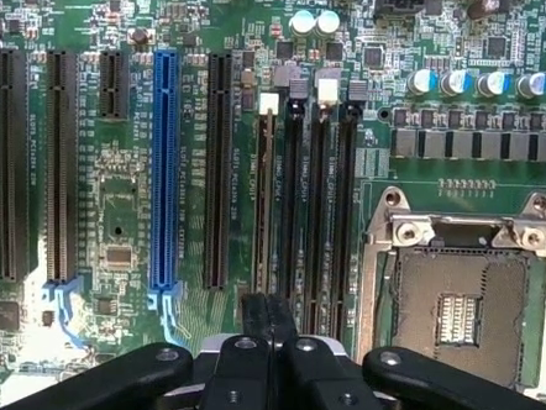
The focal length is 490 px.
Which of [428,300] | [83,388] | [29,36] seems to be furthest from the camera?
[428,300]

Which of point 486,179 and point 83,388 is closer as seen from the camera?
point 83,388

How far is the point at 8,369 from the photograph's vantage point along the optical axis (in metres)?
0.19

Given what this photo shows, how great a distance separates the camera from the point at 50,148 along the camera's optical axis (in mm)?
175

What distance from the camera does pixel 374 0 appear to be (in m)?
0.18

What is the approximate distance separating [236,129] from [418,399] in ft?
0.38

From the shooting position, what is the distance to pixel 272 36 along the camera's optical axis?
18.2 centimetres

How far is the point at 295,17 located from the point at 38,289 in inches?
5.74

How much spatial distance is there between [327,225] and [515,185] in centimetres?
7.3

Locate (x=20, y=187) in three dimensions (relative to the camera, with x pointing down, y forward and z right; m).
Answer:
(-0.007, 0.179, -0.098)

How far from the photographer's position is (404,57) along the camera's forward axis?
0.18m

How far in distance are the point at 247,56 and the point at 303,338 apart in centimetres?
10.8

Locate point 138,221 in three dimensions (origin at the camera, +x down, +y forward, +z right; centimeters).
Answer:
(0.7, 18.8, -5.3)

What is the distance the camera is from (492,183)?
0.19m

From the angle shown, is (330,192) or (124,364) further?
(330,192)

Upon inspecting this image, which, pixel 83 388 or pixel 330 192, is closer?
pixel 83 388

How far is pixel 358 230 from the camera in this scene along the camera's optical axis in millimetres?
194

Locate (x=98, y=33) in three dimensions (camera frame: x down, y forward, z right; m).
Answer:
(-0.066, 0.177, -0.067)

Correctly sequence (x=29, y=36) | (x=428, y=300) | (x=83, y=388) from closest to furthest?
(x=83, y=388)
(x=29, y=36)
(x=428, y=300)

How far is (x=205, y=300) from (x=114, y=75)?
0.09m

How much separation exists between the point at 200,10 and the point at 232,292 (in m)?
0.11

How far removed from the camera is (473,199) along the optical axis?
7.65 inches

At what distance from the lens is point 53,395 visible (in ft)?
0.28
